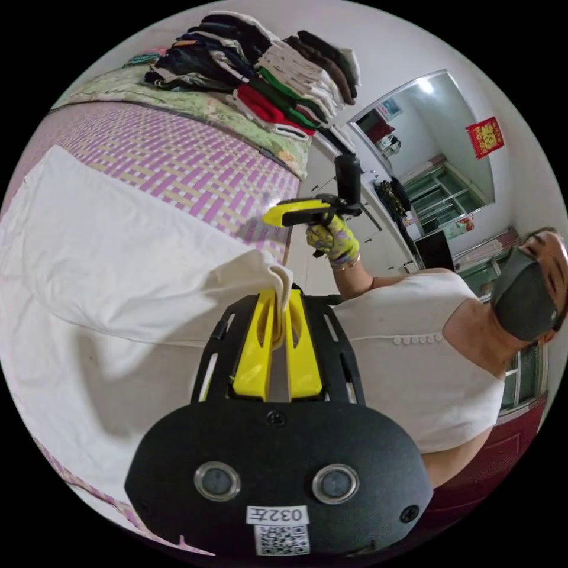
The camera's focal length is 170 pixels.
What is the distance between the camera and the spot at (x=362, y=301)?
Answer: 33.1 cm.
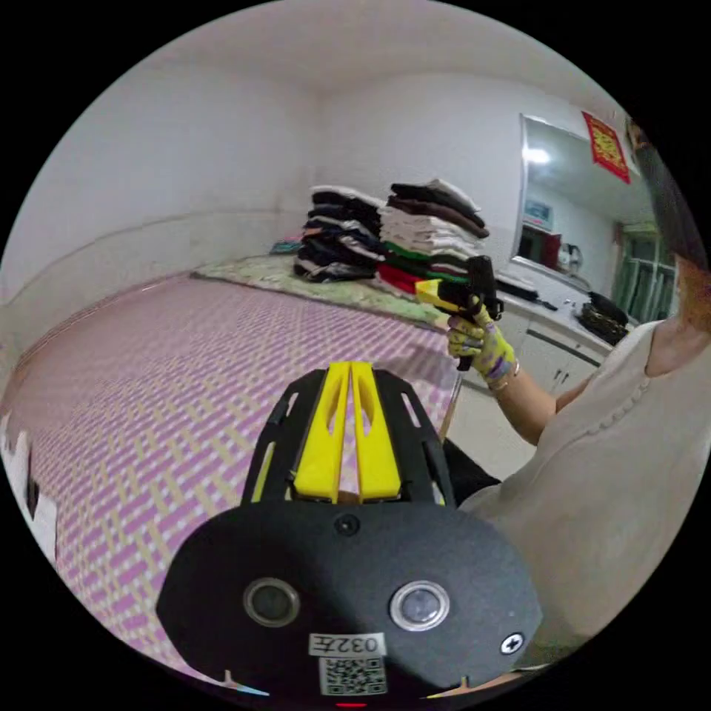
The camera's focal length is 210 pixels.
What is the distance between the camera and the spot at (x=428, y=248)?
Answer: 63.1 cm.
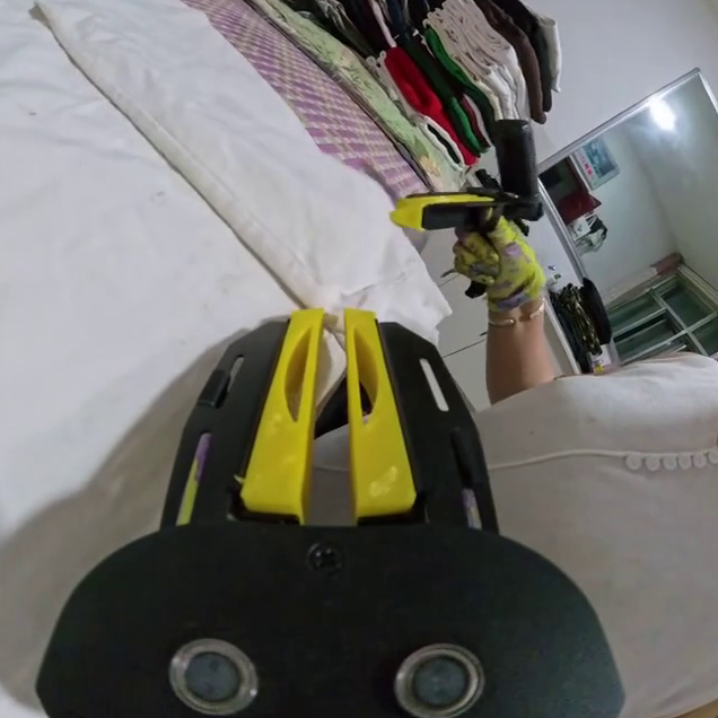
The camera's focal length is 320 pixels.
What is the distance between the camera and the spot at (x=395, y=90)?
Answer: 56.2 cm.
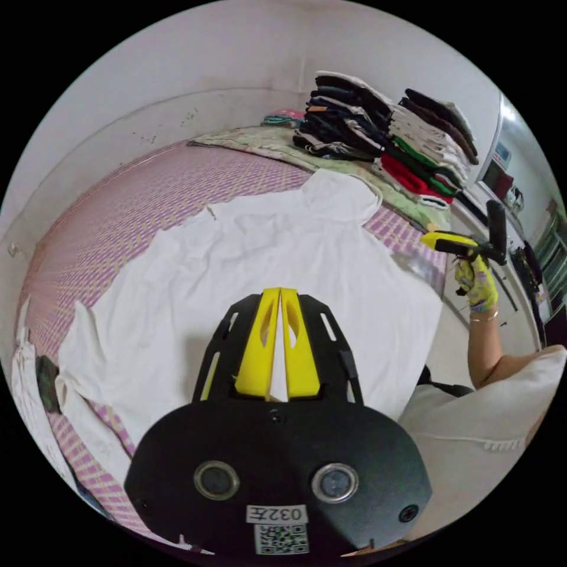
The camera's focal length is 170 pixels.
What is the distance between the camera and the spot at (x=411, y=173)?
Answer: 41.9 cm.
